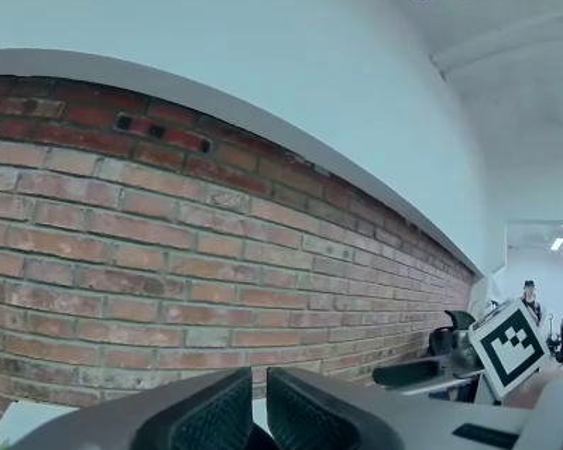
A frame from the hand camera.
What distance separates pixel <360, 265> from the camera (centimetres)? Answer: 78.8 cm.
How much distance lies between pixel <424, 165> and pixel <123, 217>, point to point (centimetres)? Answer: 109.3 cm.
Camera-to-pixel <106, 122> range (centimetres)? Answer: 37.4 cm.
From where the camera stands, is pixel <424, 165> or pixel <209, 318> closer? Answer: Pixel <209, 318>.
